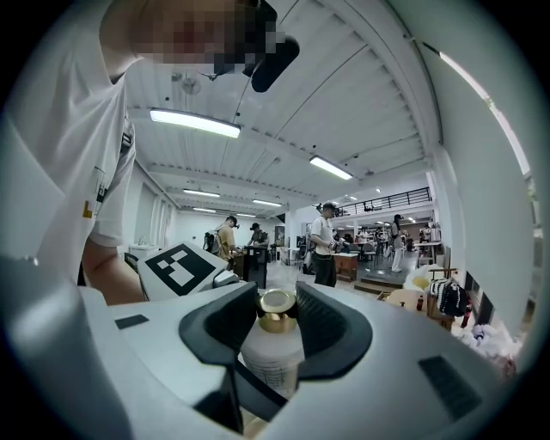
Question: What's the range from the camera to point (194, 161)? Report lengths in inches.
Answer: ~105.0 inches.

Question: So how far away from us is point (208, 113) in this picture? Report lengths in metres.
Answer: ~1.459 metres.

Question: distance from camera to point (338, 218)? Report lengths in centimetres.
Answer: ~496.0 centimetres.

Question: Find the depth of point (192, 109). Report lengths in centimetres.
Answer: ~132.1 centimetres.

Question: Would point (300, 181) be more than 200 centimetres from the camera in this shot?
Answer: Yes.

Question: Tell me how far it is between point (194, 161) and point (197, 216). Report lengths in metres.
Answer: ~3.207 metres.

